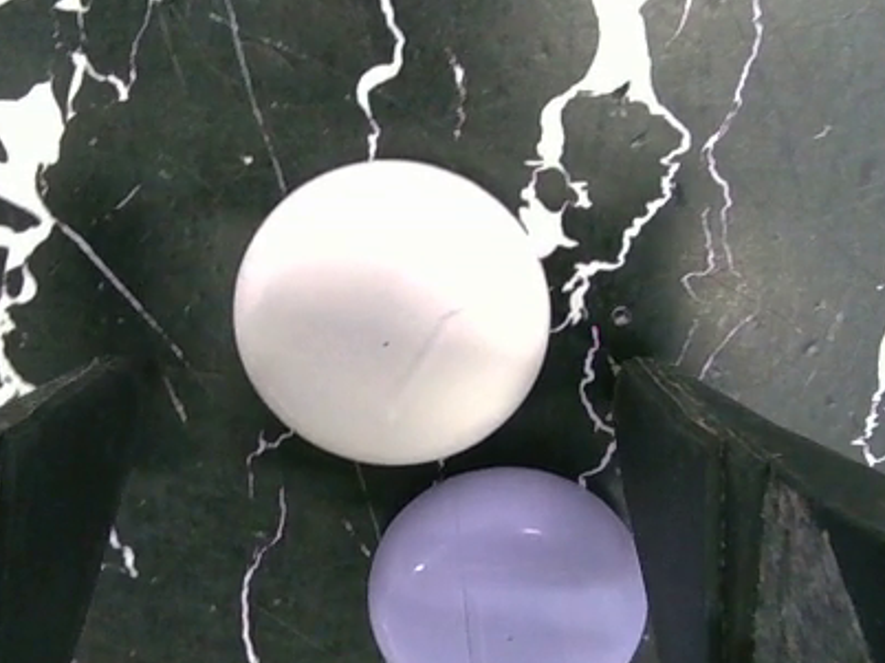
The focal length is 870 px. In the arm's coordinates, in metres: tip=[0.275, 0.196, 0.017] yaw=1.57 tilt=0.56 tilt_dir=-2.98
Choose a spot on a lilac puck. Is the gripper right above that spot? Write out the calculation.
Lilac puck: pixel (505, 598)
Spot straight below the gripper: (375, 374)
Offset right in the image ≈ 0.024 m
Offset up in the image ≈ -0.033 m
Image right, in the arm's axes = (cos(yaw), sin(yaw)) = (cos(1.57), sin(1.57)) = (0.001, 1.000)
Image up, in the arm's axes = (-sin(yaw), cos(yaw)) = (-1.000, 0.001)
Move = offset right * image right + offset up * image up = 0.024 * (0.001, 1.000) + (-0.033) * (-1.000, 0.001) = (0.033, 0.024) m
New position = tip + move = (0.275, 0.196) + (0.033, 0.024) = (0.308, 0.220) m
Distance to move = sqrt(0.033^2 + 0.024^2) = 0.041 m
Lined up (within 0.02 m)? 0.041 >= 0.02, so no
